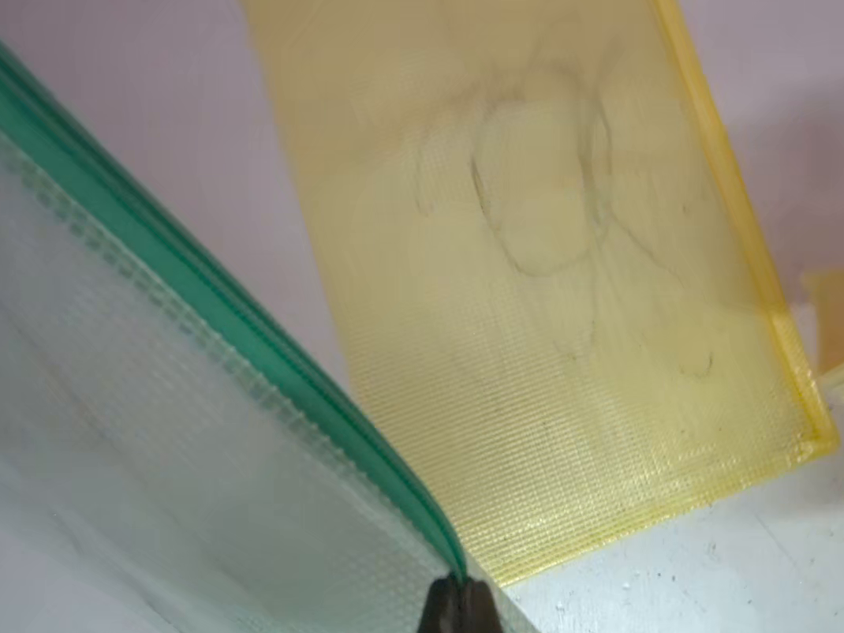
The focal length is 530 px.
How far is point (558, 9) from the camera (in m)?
0.317
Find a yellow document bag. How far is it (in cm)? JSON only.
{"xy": [544, 256], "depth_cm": 29.6}
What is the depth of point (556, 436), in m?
0.283
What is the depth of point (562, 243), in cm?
29.8
